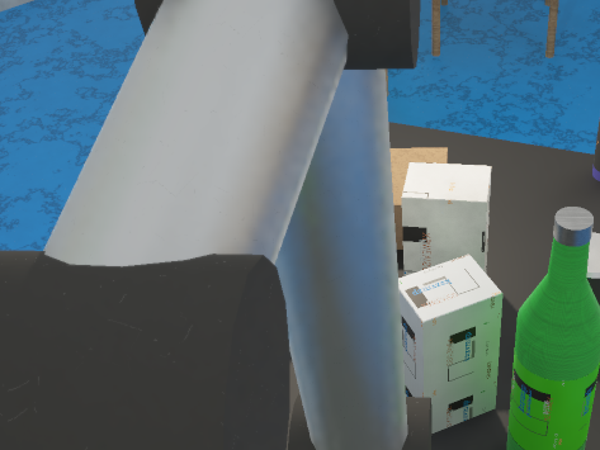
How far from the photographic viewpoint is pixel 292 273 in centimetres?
51.5

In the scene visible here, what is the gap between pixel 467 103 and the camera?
9.581 feet

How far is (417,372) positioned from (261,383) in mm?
615

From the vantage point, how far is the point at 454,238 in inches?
39.53

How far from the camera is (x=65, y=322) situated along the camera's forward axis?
0.267m

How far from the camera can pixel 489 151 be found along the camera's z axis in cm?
131.8

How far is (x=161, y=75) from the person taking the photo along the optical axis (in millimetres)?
326

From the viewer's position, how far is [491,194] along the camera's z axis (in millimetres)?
1240

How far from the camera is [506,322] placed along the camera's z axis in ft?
3.450

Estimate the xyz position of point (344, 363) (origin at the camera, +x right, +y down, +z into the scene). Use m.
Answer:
(0.028, 0.086, 0.569)

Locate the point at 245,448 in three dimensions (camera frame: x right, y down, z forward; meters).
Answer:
(-0.016, 0.067, 0.274)

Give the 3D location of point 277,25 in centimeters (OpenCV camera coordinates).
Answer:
(-0.8, -7.2, 33.7)

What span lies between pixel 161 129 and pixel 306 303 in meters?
0.235

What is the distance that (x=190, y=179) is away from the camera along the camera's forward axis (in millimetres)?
305

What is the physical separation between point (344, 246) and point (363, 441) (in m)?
0.214
